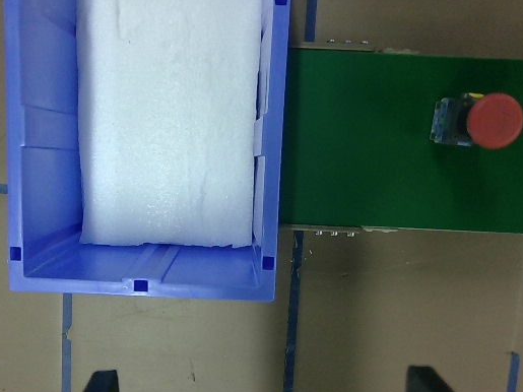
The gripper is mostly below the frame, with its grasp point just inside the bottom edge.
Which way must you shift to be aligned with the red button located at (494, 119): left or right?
Right.

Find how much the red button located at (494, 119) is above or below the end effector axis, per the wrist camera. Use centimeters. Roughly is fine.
Up by 10 centimetres.

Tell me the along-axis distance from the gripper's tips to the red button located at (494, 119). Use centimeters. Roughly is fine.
Approximately 17 centimetres.

